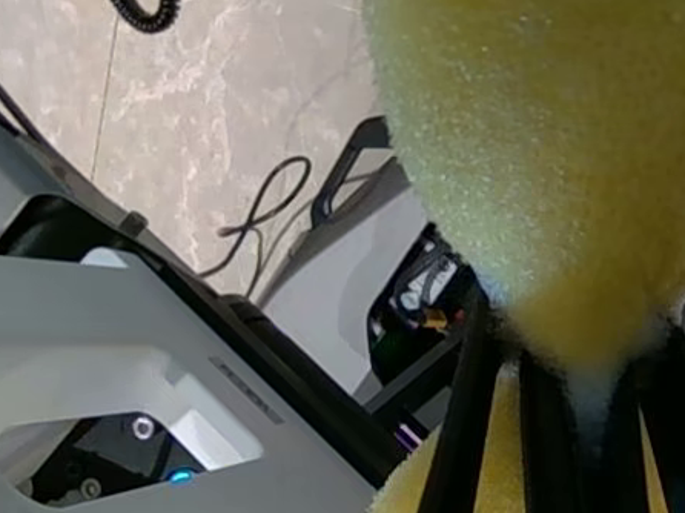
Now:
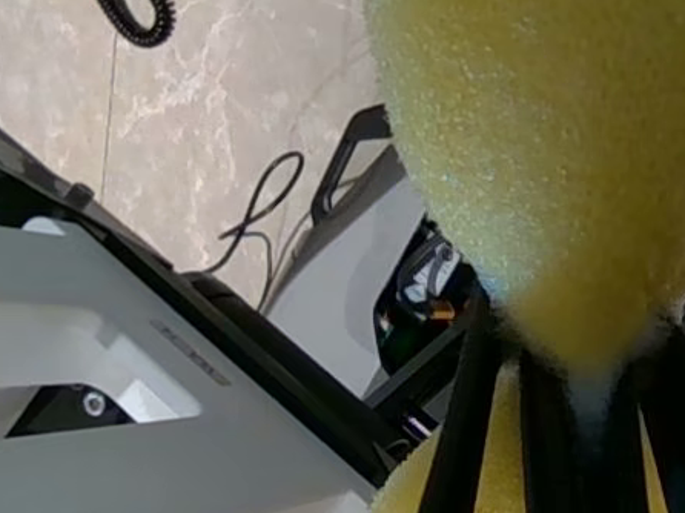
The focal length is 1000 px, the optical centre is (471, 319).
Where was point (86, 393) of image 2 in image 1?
[137, 418]
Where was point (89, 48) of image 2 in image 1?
[89, 29]
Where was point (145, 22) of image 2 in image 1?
[148, 8]
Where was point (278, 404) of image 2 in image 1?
[323, 440]
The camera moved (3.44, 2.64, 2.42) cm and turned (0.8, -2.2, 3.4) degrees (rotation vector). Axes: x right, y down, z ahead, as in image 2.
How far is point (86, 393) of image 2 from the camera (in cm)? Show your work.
Same point in image 1: (137, 418)
Lens distortion: small
Corrected for the turn = (137, 418) rotated by (-0.8, 2.2, -3.4) degrees = (185, 449)
Shift in x = 185 - 86 = 99 px
Pixels from centre = 185 - 471 = -286 px
Depth = (focal length · move right - pixels from centre · move ahead) / shift = (1000 · 3.44 - (-286) · 2.42) / 99 = (3440 - (-692.12)) / 99 = 4132.12 / 99 = 41.7 cm
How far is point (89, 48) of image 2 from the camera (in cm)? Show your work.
Same point in image 1: (89, 29)
Lens distortion: small
Corrected for the turn = (89, 29) rotated by (-0.8, 2.2, -3.4) degrees = (118, 70)
Shift in x = 118 - 89 = 29 px
Pixels from centre = 118 - 471 = -353 px
Depth = (focal length · move right - pixels from centre · move ahead) / shift = (1000 · 3.44 - (-353) · 2.42) / 29 = (3440 - (-854.26)) / 29 = 4294.26 / 29 = 148.1 cm
